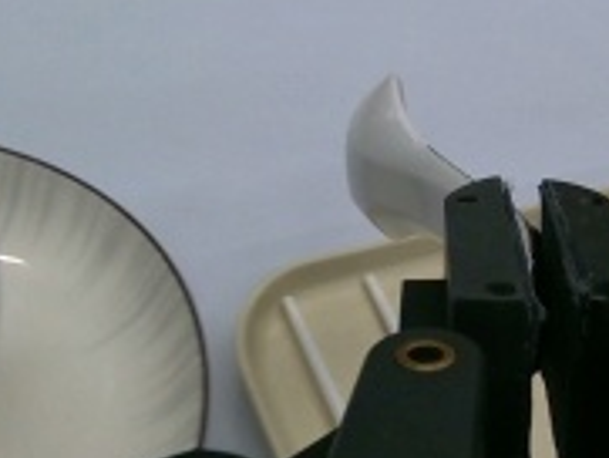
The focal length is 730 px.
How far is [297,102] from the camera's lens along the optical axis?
328 millimetres

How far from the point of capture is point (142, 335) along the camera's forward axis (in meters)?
0.221

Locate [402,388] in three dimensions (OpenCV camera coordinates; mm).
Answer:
(9, 15, 67)

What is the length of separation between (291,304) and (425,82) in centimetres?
15.6

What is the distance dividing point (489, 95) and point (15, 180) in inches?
8.42

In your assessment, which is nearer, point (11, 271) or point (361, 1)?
point (11, 271)

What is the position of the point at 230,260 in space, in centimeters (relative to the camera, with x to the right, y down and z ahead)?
(-2.4, 1.1, 26.4)

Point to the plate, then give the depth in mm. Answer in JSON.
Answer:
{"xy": [99, 318], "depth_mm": 230}

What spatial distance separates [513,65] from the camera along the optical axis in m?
0.374

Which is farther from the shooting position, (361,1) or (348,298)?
(361,1)

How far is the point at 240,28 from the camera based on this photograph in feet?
1.179

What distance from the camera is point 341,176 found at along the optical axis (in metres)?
0.299

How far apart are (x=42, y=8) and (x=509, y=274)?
1.043 feet

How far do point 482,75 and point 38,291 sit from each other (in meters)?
0.231

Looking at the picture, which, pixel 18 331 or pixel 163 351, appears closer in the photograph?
pixel 163 351

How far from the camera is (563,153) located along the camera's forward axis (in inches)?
12.99

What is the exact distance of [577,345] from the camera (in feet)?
0.248

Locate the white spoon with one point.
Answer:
[402, 156]

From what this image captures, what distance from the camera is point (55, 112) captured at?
0.305m
